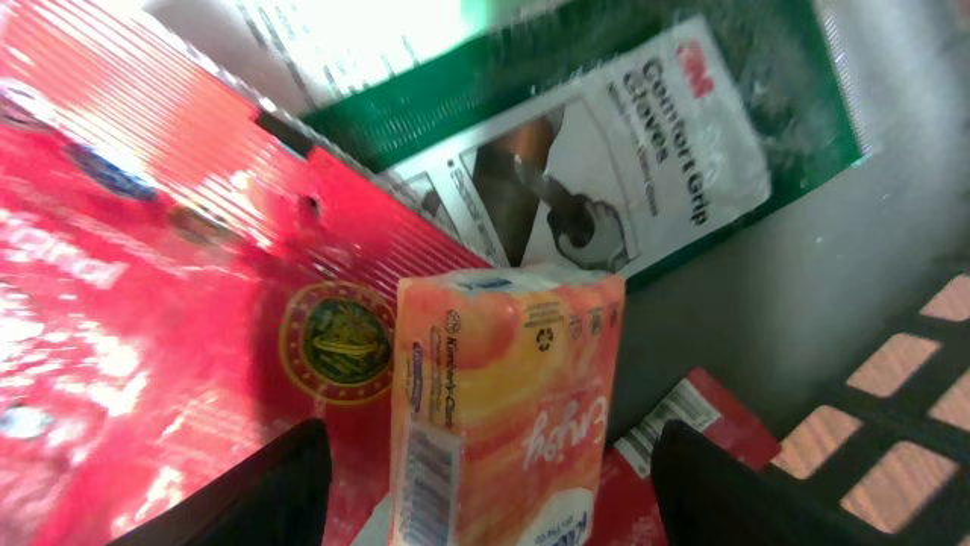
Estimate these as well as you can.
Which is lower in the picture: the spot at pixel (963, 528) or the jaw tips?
The spot at pixel (963, 528) is lower in the picture.
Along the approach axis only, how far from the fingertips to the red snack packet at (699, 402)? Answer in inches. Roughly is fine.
That'd be 2 inches.
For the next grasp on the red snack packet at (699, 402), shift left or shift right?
Going by the photo, right.
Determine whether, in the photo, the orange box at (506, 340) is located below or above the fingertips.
The orange box at (506, 340) appears above the fingertips in the photo.
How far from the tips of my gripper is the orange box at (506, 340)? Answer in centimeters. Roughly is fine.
Looks like 3 centimeters.
